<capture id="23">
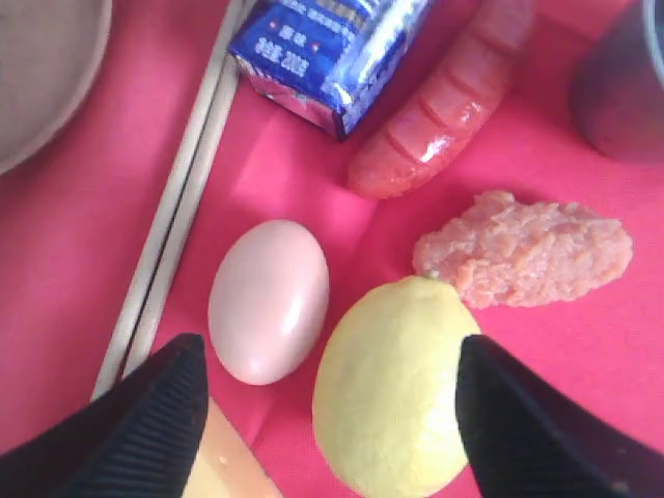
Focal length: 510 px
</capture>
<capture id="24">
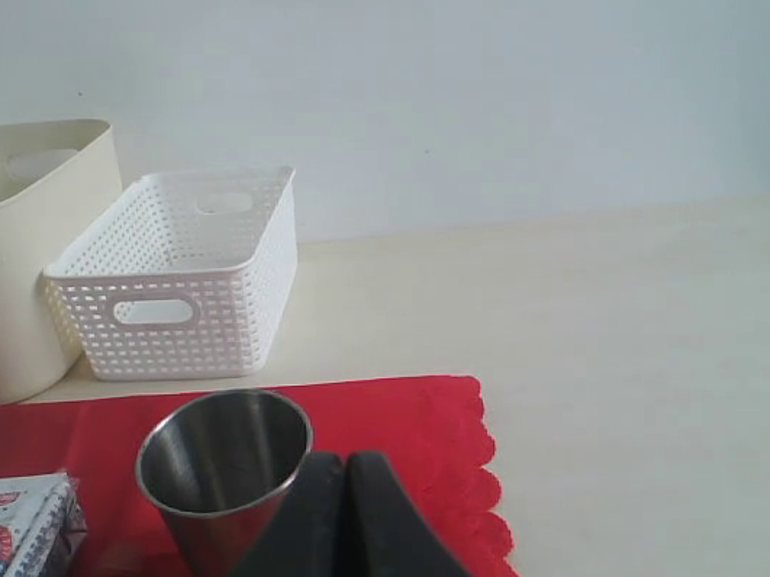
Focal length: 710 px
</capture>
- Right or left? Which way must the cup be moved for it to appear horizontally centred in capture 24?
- Right
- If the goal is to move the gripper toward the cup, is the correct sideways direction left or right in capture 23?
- Right
